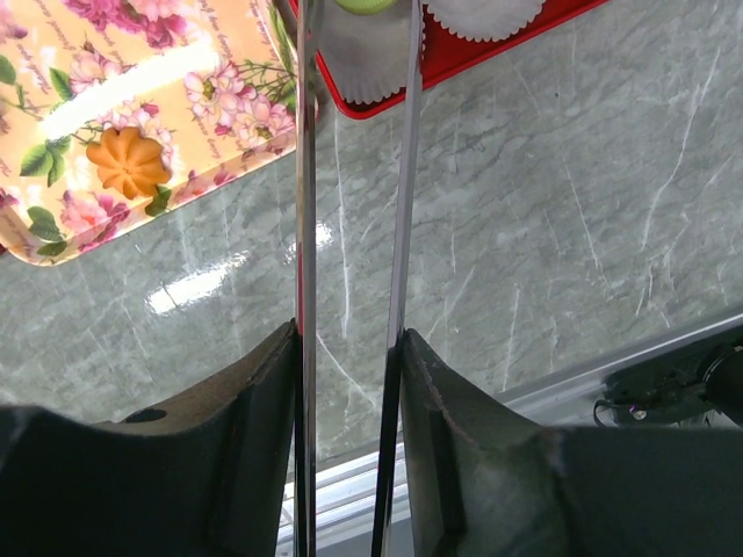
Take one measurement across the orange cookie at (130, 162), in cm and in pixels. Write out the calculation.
True span ≈ 4.0 cm
Edges: (100, 179), (161, 146)
Apparent span = √((161 - 100)² + (179 - 146)²) = 69 px
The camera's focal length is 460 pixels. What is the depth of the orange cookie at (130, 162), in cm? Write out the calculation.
Distance from the camera = focal length × true span / apparent span = 460 × 4.0 / 69 = 26.7 cm
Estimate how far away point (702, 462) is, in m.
0.032
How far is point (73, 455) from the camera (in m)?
0.040
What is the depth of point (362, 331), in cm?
33.9
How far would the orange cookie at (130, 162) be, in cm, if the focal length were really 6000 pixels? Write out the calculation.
Distance from the camera = focal length × true span / apparent span = 6000 × 4.0 / 69 = 347.8 cm
